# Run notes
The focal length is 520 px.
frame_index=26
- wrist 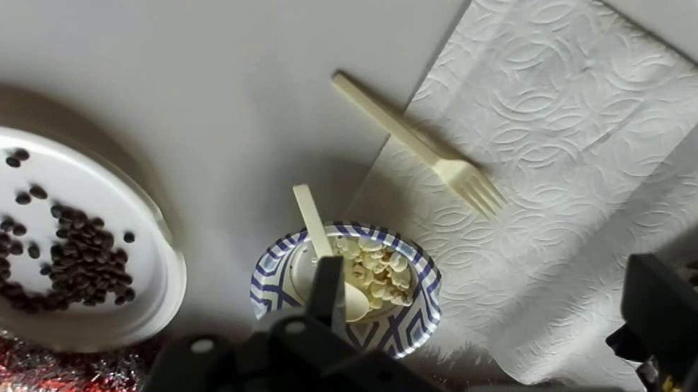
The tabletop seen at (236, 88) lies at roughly 14 inches from the camera.
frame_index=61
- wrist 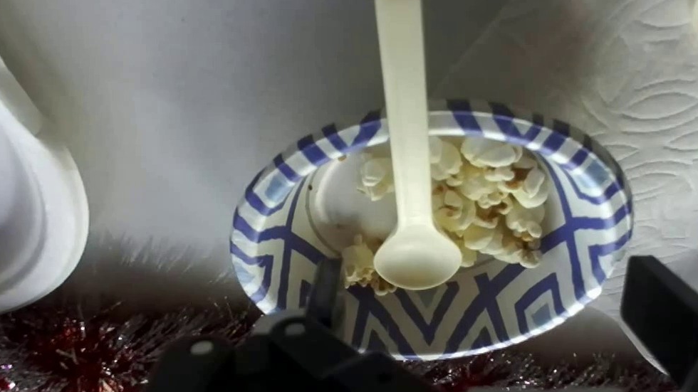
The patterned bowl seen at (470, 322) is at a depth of 9 inches.
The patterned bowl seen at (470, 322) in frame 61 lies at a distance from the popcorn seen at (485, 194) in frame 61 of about 3 inches.
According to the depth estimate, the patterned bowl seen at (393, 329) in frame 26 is 17 inches from the camera.
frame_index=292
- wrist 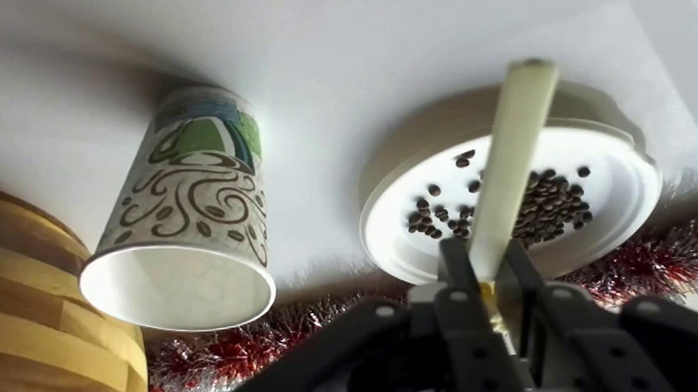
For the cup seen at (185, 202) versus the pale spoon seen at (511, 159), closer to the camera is the pale spoon.
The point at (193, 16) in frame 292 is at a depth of 10 inches.
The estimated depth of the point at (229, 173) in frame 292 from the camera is 10 inches.
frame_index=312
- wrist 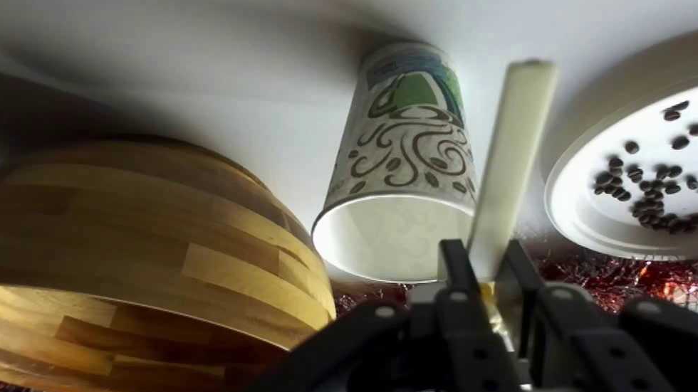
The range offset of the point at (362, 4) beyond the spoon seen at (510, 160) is 6 inches.
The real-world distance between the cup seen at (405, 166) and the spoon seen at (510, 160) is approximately 4 inches.
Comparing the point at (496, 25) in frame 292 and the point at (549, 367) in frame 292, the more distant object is the point at (496, 25) in frame 292.
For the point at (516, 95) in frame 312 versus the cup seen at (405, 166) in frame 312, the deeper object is the cup seen at (405, 166) in frame 312.
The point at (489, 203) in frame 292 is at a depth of 6 inches.
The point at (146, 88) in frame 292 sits 12 inches from the camera.
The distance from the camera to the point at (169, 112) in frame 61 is 8 inches.
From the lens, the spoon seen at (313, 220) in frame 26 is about 14 inches away.
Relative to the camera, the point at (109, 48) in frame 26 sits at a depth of 14 inches.
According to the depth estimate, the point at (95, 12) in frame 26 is 13 inches from the camera.
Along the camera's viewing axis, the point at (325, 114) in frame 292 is 13 inches out.
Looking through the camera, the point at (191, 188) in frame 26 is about 16 inches away.
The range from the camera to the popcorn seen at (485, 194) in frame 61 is 8 inches.
